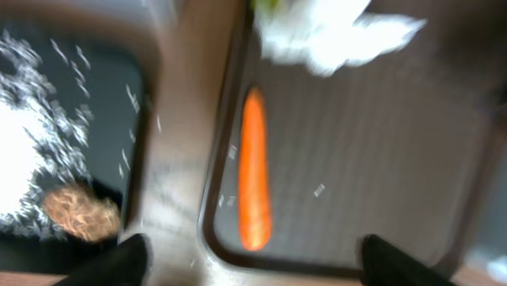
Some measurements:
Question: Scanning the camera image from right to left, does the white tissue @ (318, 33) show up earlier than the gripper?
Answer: yes

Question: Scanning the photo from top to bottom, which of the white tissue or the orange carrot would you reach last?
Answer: the orange carrot

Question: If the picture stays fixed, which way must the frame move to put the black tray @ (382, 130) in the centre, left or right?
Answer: right

